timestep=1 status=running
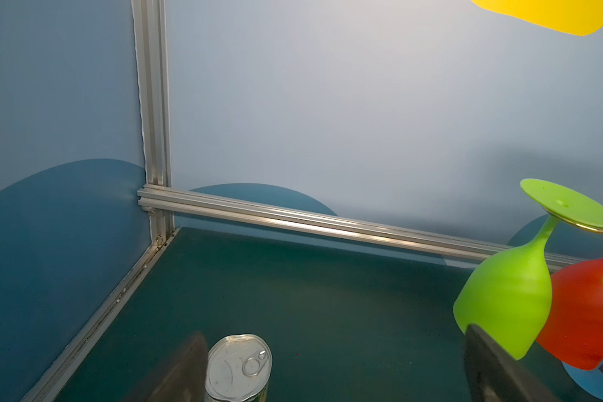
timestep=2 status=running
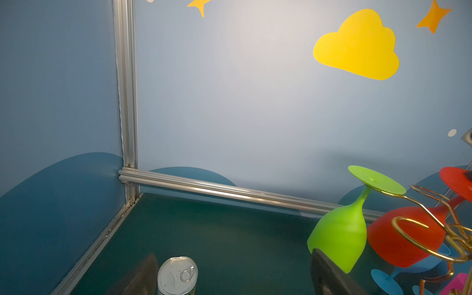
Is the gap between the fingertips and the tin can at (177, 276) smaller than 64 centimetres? Yes
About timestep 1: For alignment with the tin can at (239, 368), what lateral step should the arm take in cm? 10.2 to the left
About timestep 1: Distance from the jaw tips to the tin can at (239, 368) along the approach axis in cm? 13.2
